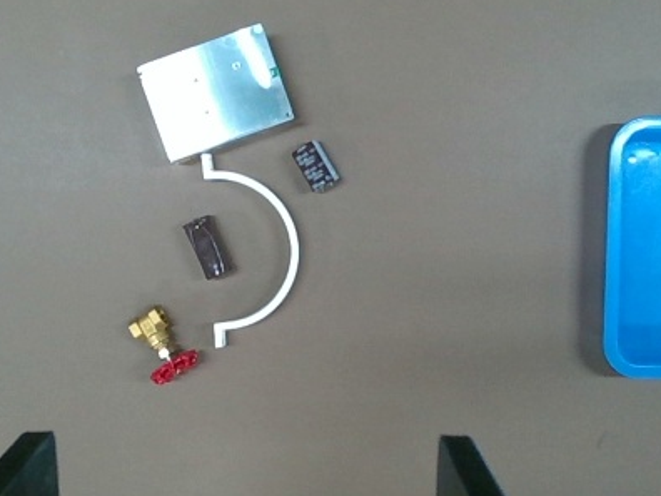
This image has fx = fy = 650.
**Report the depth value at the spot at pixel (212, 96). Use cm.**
From the lens, the spot at pixel (212, 96) is about 62.3 cm away.

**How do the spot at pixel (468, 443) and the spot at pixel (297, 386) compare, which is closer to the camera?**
When the spot at pixel (468, 443) and the spot at pixel (297, 386) are compared by distance to the camera, the closer is the spot at pixel (468, 443).

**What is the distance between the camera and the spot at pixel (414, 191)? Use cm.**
The distance from the camera to the spot at pixel (414, 191) is 68.0 cm.

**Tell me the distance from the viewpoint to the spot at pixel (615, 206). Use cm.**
Measured from the camera, the spot at pixel (615, 206) is 66.1 cm away.

